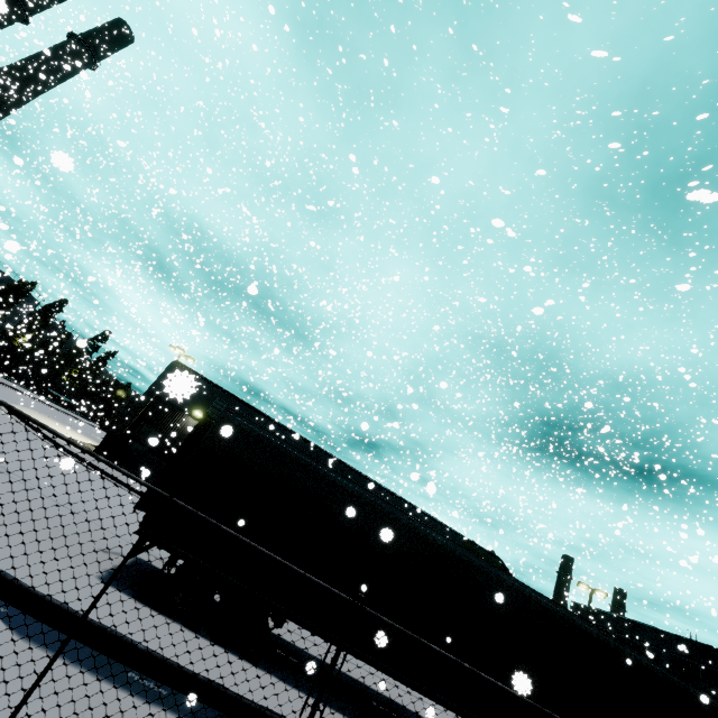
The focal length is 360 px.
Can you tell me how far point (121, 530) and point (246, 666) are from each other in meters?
7.60

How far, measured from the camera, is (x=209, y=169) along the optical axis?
7.35m

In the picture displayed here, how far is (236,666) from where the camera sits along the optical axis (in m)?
6.09

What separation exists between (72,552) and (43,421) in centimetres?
2626

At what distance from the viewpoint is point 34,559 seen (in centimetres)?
577

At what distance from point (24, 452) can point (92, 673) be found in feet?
44.0

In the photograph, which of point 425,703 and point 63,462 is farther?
point 425,703

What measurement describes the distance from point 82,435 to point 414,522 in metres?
34.9

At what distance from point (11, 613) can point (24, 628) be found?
1.33 feet

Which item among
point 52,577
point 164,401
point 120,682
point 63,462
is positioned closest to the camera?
point 63,462

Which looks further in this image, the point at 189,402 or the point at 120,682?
the point at 189,402

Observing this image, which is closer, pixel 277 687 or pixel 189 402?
pixel 277 687

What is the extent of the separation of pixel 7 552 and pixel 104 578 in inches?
65.9

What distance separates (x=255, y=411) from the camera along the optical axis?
27234 millimetres

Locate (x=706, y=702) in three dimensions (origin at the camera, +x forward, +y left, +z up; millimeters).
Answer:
(7895, -7635, -7561)

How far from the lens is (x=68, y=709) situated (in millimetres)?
3830

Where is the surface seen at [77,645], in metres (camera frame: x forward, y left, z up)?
(5.22, 4.09, -4.17)

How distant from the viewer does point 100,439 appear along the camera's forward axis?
40.8m

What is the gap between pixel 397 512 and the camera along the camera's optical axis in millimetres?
8289

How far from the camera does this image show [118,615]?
18.2 feet

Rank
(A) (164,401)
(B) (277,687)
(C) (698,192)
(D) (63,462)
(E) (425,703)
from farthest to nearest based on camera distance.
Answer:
(A) (164,401) > (E) (425,703) > (B) (277,687) > (C) (698,192) > (D) (63,462)

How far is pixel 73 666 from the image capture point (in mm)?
4777

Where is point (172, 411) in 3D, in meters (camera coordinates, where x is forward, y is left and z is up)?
(25.52, 13.28, -3.71)
